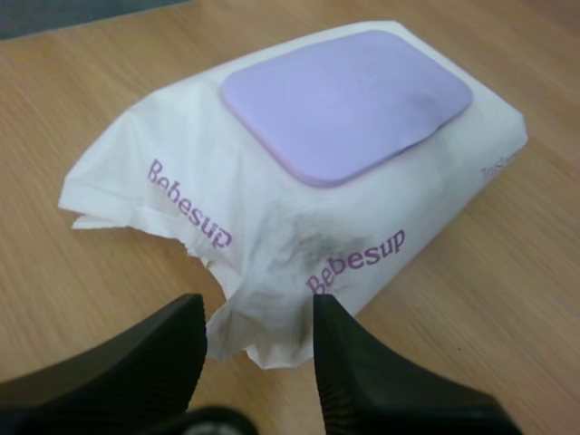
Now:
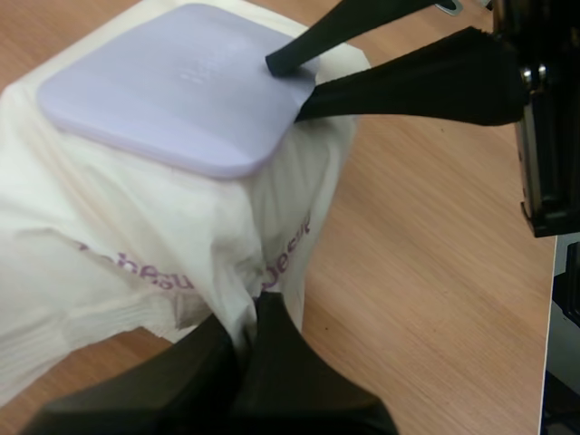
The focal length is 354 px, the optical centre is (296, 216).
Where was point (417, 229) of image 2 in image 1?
[566, 273]
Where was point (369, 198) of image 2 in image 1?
[513, 233]
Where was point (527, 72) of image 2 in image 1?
out of view
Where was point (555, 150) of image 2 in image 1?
out of view
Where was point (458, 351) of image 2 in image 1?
out of view
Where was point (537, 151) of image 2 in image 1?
out of view
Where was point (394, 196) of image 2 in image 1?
[541, 235]
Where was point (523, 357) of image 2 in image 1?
out of view
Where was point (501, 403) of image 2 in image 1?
out of view
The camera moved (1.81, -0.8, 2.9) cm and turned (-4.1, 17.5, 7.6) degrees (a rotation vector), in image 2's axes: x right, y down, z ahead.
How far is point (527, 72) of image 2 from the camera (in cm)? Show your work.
Same point in image 1: out of view, so can't triangulate
Estimated depth ≈ 9.5 cm
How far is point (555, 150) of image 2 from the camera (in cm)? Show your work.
Same point in image 1: out of view, so can't triangulate
Estimated depth ≈ 10.9 cm
